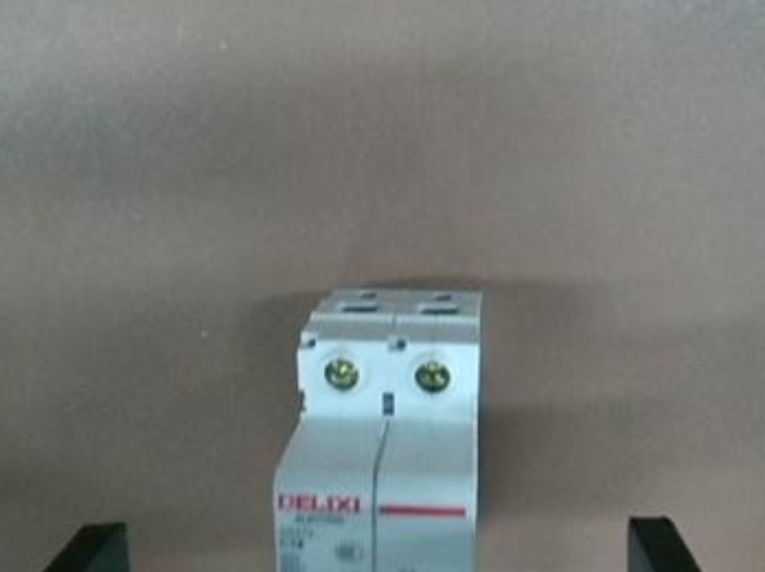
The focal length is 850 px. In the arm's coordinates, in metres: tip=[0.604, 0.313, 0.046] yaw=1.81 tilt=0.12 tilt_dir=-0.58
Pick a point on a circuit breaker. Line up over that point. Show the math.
Circuit breaker: at (378, 546)
Going straight down, the gripper lands at: (378, 535)
Error right in the picture: about 0.003 m
Error up in the picture: about 0.007 m
Picture right, in the arm's axes = (cos(yaw), sin(yaw)) = (cos(1.81), sin(1.81)) = (-0.237, 0.972)
Picture up, in the arm's axes = (-sin(yaw), cos(yaw)) = (-0.972, -0.237)
Move = error right * picture right + error up * picture up = 0.003 * (-0.237, 0.972) + 0.007 * (-0.972, -0.237) = (-0.008, 0.001) m
Target = tip + move = (0.604, 0.313) + (-0.008, 0.001) = (0.596, 0.314) m
Distance to move = sqrt((-0.008)^2 + 0.001^2) = 0.008 m
Lined up before the move (within 0.02 m)? 0.008 < 0.02, so yes
